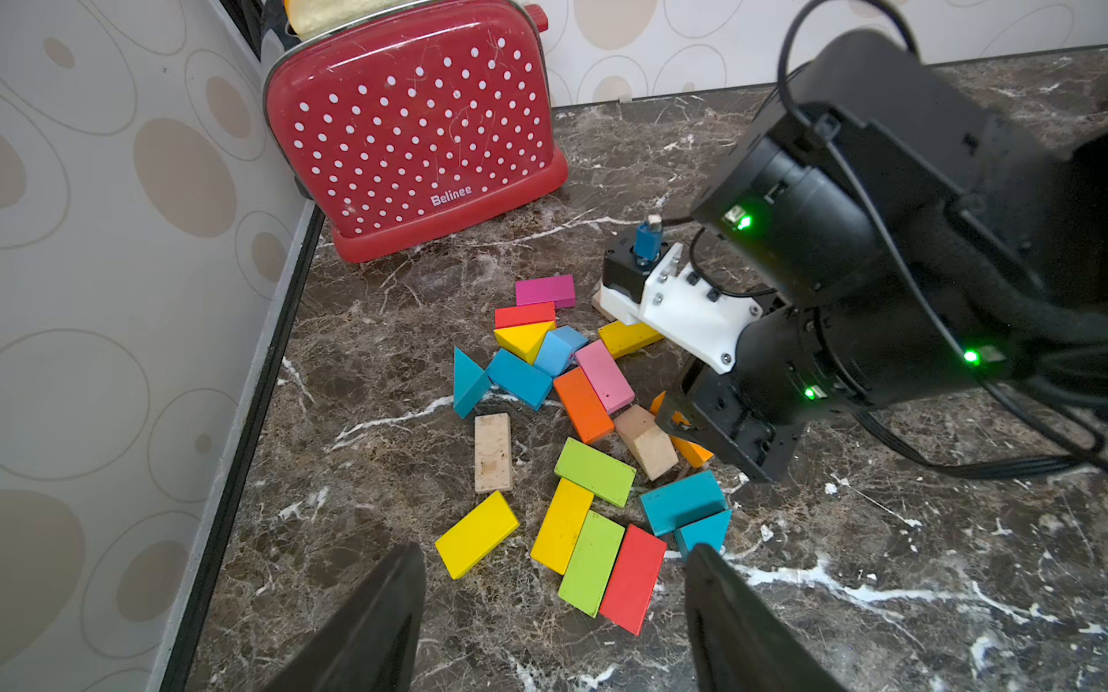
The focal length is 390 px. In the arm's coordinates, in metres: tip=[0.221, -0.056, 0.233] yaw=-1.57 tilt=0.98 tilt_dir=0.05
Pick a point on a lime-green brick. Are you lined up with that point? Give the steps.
Lime-green brick: at (590, 563)
Where the gripper would land if lowered straight down: (573, 570)
Offset right in the image ~ 0.013 m
Offset up in the image ~ 0.004 m
Image right, in the arm's axes = (cos(yaw), sin(yaw)) = (cos(-1.57), sin(-1.57)) = (0.001, -1.000)
Image up, in the arm's axes = (-sin(yaw), cos(yaw)) = (1.000, 0.001)
Move = offset right * image right + offset up * image up = 0.013 * (0.001, -1.000) + 0.004 * (1.000, 0.001) = (0.004, -0.013) m
Goal = tip + move = (0.221, -0.056) + (0.004, -0.013) = (0.225, -0.069) m
Length of the move = sqrt(0.004**2 + (-0.013)**2) = 0.014 m
Lined up (within 0.02 m)? 0.014 < 0.02, so yes
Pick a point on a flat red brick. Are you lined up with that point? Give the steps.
Flat red brick: at (632, 578)
Where the gripper would land if lowered straight down: (573, 570)
Offset right in the image ~ 0.042 m
Offset up in the image ~ -0.005 m
Image right, in the arm's axes = (cos(yaw), sin(yaw)) = (cos(-1.57), sin(-1.57)) = (0.001, -1.000)
Image up, in the arm's axes = (-sin(yaw), cos(yaw)) = (1.000, 0.001)
Move = offset right * image right + offset up * image up = 0.042 * (0.001, -1.000) + (-0.005) * (1.000, 0.001) = (-0.005, -0.042) m
Goal = tip + move = (0.221, -0.056) + (-0.005, -0.042) = (0.216, -0.098) m
Length of the move = sqrt((-0.005)**2 + (-0.042)**2) = 0.042 m
Lined up (within 0.02 m)? 0.042 >= 0.02, so no
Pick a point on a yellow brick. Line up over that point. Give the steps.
Yellow brick: at (560, 523)
Where the gripper would land if lowered straight down: (573, 570)
Offset right in the image ~ -0.009 m
Offset up in the image ~ 0.029 m
Image right, in the arm's axes = (cos(yaw), sin(yaw)) = (cos(-1.57), sin(-1.57)) = (0.001, -1.000)
Image up, in the arm's axes = (-sin(yaw), cos(yaw)) = (1.000, 0.001)
Move = offset right * image right + offset up * image up = -0.009 * (0.001, -1.000) + 0.029 * (1.000, 0.001) = (0.029, 0.009) m
Goal = tip + move = (0.221, -0.056) + (0.029, 0.009) = (0.250, -0.047) m
Length of the move = sqrt(0.029**2 + 0.009**2) = 0.030 m
Lined up before the move (within 0.02 m)? 0.030 >= 0.02, so no
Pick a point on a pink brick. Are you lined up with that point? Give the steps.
Pink brick: at (605, 375)
Where the gripper would land if lowered straight down: (573, 570)
Offset right in the image ~ 0.033 m
Offset up in the image ~ 0.143 m
Image right, in the arm's axes = (cos(yaw), sin(yaw)) = (cos(-1.57), sin(-1.57)) = (0.001, -1.000)
Image up, in the arm's axes = (-sin(yaw), cos(yaw)) = (1.000, 0.001)
Move = offset right * image right + offset up * image up = 0.033 * (0.001, -1.000) + 0.143 * (1.000, 0.001) = (0.143, -0.033) m
Goal = tip + move = (0.221, -0.056) + (0.143, -0.033) = (0.364, -0.089) m
Length of the move = sqrt(0.143**2 + (-0.033)**2) = 0.147 m
Lined up (within 0.02 m)? 0.147 >= 0.02, so no
